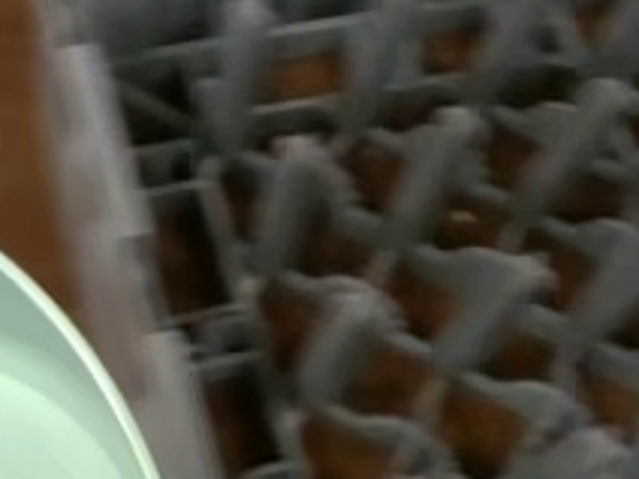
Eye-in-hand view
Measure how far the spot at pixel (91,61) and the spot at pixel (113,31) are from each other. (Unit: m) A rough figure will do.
About 0.09 meters.
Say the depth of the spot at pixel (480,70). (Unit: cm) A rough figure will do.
Depth: 41 centimeters.
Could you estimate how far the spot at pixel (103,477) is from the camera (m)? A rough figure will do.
The camera is 0.13 meters from the spot at pixel (103,477).
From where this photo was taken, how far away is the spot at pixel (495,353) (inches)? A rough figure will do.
15 inches.
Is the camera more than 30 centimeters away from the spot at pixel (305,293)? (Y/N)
Y
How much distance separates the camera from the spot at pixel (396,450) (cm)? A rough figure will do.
The spot at pixel (396,450) sits about 34 centimeters away.
